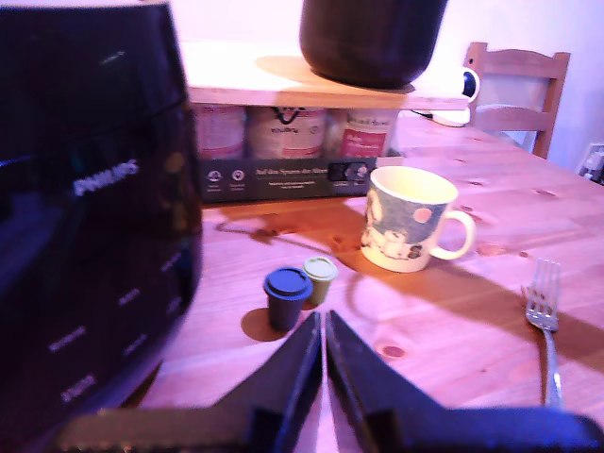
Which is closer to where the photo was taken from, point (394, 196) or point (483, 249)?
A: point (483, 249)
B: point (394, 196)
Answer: B
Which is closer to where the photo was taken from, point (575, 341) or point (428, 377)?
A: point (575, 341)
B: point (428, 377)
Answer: B
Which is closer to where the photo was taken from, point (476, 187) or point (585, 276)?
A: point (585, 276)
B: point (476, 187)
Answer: A
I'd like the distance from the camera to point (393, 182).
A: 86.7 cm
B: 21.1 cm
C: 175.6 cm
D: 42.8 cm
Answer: D
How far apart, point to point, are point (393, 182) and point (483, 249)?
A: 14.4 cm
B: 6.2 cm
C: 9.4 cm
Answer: A
